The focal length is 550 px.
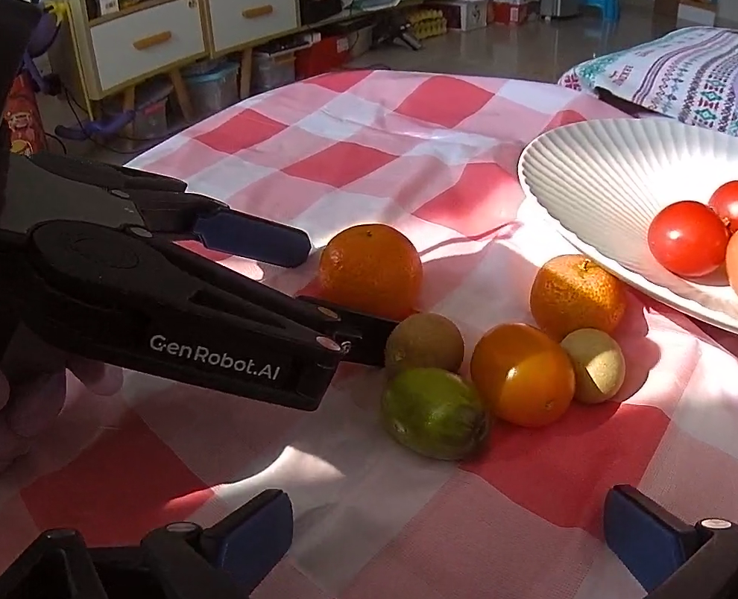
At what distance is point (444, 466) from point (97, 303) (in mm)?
111

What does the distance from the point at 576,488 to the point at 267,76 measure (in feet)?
6.00

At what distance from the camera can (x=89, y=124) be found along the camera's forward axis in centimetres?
133.6

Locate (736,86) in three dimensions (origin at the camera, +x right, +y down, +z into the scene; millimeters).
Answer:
(252, -163, 313)

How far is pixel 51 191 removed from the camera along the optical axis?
0.483ft

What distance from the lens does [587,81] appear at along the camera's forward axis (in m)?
0.37

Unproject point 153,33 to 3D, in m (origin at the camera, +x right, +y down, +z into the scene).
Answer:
(-0.614, -0.745, 1.336)

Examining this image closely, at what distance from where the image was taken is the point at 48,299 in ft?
0.35

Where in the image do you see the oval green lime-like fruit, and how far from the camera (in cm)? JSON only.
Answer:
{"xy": [434, 414], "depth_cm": 15.9}

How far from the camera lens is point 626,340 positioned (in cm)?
19.7

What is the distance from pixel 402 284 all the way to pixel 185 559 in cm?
15.1

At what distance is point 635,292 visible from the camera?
0.708 feet

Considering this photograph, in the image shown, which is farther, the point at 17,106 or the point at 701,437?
the point at 17,106

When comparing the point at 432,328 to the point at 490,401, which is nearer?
the point at 490,401

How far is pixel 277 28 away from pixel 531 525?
1840 millimetres

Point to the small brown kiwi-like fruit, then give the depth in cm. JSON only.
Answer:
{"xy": [426, 343], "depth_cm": 18.9}

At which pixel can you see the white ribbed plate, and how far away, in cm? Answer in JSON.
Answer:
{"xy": [599, 174], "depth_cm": 27.1}

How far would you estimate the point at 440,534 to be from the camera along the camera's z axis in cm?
14.6

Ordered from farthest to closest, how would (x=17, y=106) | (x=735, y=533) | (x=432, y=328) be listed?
(x=17, y=106)
(x=432, y=328)
(x=735, y=533)

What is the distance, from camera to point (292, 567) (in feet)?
0.47
